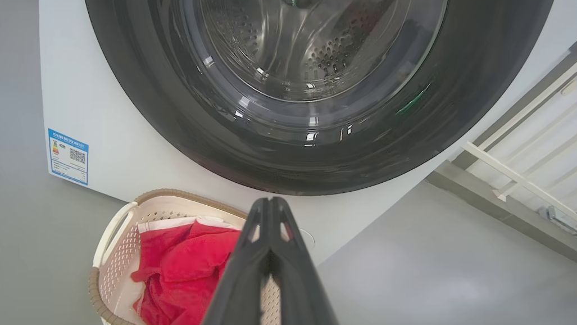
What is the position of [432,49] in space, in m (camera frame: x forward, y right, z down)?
(0.335, 0.170, -0.133)

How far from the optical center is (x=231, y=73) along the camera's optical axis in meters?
0.397

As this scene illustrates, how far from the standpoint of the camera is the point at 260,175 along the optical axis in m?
0.421

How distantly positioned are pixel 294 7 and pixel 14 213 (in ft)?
1.902

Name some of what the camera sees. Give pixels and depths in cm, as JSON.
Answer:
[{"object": "perforated steel drum", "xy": [326, 54], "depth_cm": 38.6}]

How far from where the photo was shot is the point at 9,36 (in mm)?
732

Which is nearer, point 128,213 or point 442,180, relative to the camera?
point 128,213

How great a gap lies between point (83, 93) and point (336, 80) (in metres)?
0.376

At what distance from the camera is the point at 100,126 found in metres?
0.424

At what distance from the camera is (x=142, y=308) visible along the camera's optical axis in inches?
15.50

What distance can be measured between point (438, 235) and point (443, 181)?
1.582 feet

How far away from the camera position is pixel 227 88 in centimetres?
39.9

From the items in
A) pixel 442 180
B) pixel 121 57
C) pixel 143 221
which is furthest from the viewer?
pixel 442 180

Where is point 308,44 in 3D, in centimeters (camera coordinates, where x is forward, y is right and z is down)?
(38.2, 2.7, -16.0)

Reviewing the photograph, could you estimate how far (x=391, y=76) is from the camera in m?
0.379

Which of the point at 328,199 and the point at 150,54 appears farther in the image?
the point at 328,199

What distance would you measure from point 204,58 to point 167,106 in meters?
0.087

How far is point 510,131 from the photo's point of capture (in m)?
1.492
